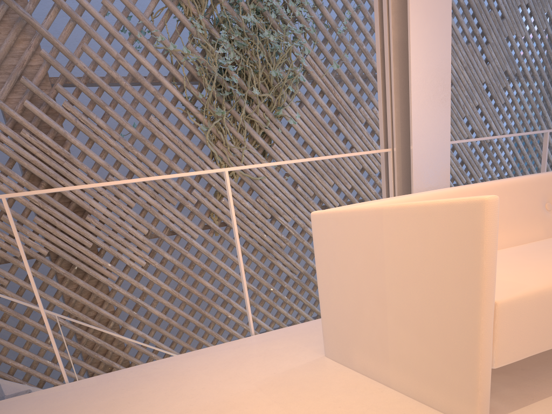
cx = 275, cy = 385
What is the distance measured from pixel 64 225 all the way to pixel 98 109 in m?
1.79

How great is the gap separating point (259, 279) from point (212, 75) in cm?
114

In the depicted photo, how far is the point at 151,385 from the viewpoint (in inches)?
43.9

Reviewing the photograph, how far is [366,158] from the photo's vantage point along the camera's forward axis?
3105mm

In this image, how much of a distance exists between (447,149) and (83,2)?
1926mm

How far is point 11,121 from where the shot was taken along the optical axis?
2120 millimetres

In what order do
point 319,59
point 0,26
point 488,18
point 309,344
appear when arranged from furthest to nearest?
point 488,18 > point 319,59 > point 0,26 > point 309,344

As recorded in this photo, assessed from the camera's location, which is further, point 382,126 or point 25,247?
point 25,247

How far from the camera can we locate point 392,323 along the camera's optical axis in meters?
0.84

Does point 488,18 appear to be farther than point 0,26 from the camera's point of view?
Yes

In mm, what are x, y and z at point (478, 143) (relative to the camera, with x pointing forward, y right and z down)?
(5000, 2282, -2731)

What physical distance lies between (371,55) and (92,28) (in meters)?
1.76

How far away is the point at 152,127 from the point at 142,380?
1.85m

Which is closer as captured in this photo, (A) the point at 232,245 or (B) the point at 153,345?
(A) the point at 232,245

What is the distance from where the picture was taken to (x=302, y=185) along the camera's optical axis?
292 centimetres

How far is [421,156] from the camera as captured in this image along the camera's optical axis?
1367mm

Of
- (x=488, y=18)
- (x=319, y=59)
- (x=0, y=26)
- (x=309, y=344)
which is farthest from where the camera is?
(x=488, y=18)

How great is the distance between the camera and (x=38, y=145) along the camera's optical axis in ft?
7.06

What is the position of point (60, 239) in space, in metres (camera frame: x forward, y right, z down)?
(2.38, -1.16, -0.78)

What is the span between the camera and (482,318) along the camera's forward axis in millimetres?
647

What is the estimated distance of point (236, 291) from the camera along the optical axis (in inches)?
113

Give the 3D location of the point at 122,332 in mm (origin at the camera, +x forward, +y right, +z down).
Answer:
(2639, -916, -312)

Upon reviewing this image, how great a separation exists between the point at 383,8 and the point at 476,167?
9.20 ft
